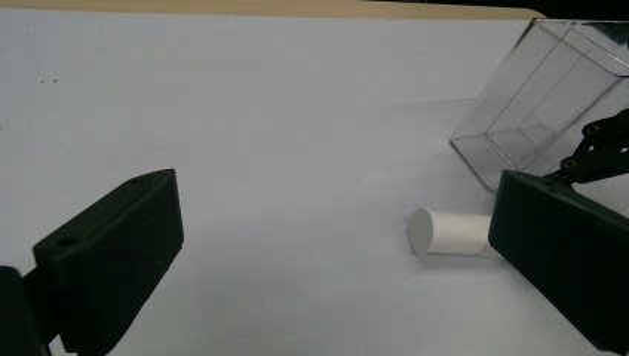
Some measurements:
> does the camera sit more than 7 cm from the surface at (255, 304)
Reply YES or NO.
YES.
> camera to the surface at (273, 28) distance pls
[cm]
It's 32.8 cm away.
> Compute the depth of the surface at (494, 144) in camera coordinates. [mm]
I'd say 226 mm.
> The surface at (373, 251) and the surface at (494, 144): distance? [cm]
My estimate is 12.1 cm.
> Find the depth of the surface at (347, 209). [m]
Looks like 0.201 m.
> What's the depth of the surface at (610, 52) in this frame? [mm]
I'd estimate 238 mm.
